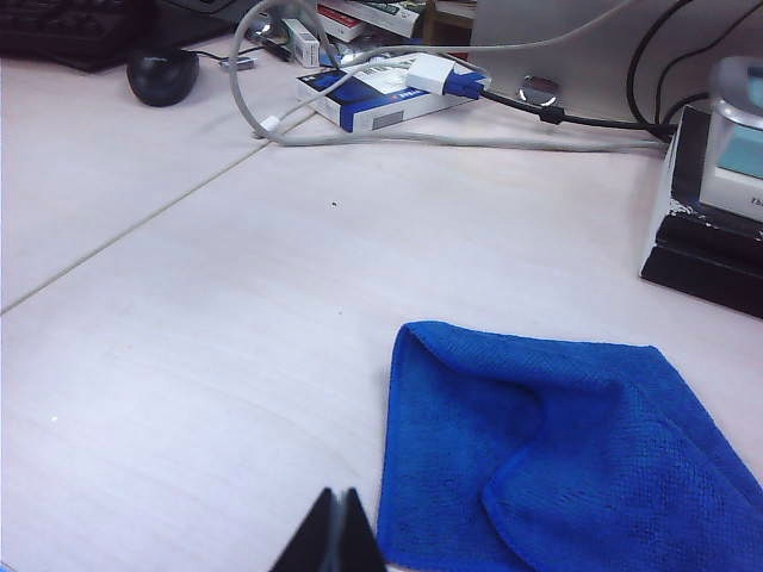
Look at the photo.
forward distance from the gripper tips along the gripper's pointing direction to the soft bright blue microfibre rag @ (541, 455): 109 millimetres.
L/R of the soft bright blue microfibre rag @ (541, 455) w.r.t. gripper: Right.
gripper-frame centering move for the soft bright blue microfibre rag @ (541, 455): 76 millimetres right, 114 millimetres down.
